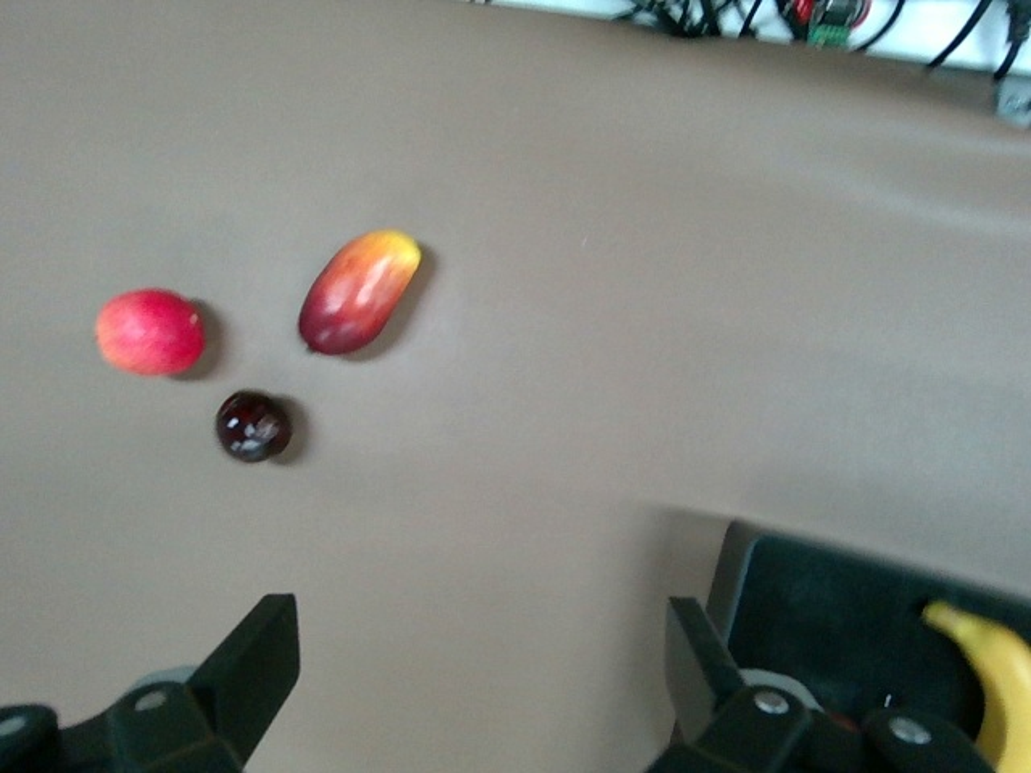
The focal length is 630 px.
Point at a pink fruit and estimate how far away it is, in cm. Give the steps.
Location: (149, 329)
Edge pixels: (149, 289), (149, 374)
Span in the image = 374 − 289 = 85 px
True span ≈ 7.1 cm
Depth = focal length × true span ÷ span in the image = 630 × 7.1 ÷ 85 = 52.6 cm
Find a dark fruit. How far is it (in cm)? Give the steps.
Location: (252, 422)
Edge pixels: (216, 425), (290, 425)
Span in the image = 290 − 216 = 74 px
True span ≈ 5.8 cm
Depth = focal length × true span ÷ span in the image = 630 × 5.8 ÷ 74 = 49.4 cm
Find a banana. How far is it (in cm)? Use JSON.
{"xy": [996, 653], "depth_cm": 45.4}
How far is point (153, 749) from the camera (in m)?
0.09
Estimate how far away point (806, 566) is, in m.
0.49
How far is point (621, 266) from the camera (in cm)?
51.6
